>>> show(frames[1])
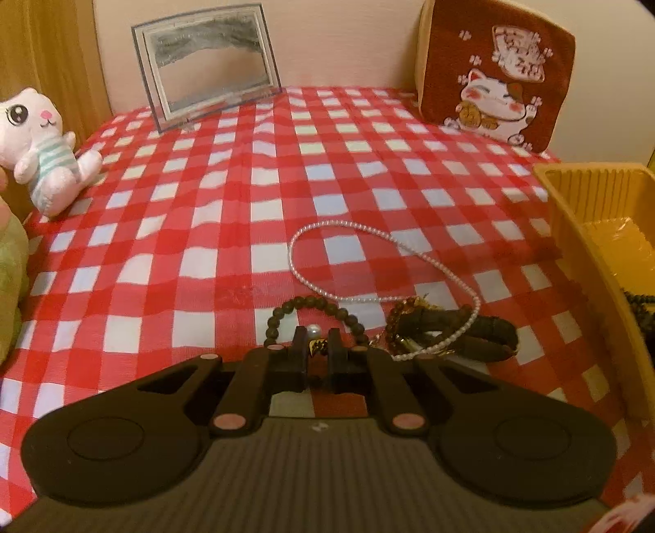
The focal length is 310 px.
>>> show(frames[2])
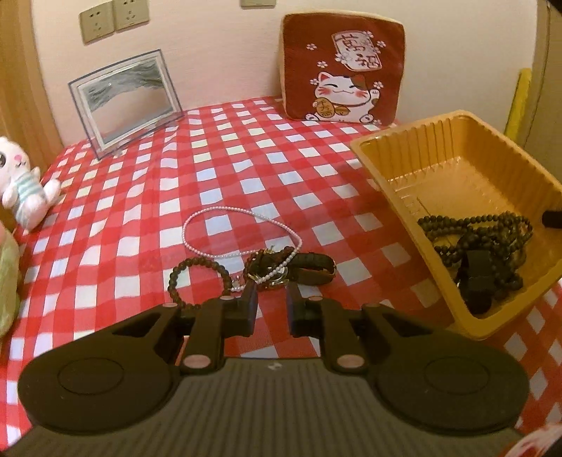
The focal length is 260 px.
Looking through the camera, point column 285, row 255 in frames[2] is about 8.7 inches away.
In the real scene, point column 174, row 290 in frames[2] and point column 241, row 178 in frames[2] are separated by 7.2 inches, point to point.
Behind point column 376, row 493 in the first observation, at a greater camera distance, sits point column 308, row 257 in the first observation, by 7.2 inches.
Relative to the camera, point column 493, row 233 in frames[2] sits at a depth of 7.9 inches.
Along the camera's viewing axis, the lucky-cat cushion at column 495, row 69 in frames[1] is 12.6 inches out.
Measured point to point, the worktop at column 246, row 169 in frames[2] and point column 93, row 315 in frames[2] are 10.8 inches apart.
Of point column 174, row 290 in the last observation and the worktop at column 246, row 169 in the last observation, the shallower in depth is point column 174, row 290 in the last observation.
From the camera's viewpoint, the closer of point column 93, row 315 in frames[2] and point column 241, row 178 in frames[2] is point column 93, row 315 in frames[2].
